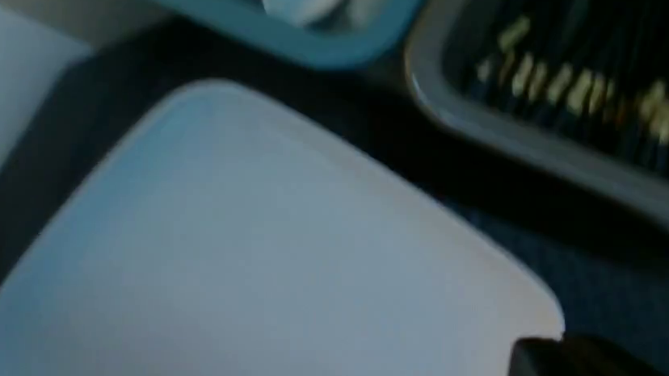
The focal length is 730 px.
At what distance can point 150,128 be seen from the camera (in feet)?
1.186

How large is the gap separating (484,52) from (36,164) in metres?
0.226

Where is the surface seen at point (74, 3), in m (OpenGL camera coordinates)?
(-0.134, 0.095, -0.373)

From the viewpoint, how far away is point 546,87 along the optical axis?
1.190 feet

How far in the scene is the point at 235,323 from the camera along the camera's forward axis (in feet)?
1.178

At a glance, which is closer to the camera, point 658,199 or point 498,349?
point 658,199

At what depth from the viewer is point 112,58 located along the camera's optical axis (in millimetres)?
362

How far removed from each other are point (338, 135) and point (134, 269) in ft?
0.398

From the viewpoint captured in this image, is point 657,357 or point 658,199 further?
point 657,357

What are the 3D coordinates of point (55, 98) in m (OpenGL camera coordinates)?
(-0.136, 0.044, -0.353)

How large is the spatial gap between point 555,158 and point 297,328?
0.498ft

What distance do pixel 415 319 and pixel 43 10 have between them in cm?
24.6

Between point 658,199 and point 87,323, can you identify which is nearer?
point 658,199

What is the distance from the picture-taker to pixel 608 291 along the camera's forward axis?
359 mm

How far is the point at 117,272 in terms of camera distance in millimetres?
359

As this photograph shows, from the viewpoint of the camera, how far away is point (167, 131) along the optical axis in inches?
14.24

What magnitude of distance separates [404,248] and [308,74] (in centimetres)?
9.8

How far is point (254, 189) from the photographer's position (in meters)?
0.362

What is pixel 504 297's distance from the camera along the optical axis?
1.168 feet

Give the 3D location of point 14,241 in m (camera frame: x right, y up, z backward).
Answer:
(-0.159, -0.027, -0.356)
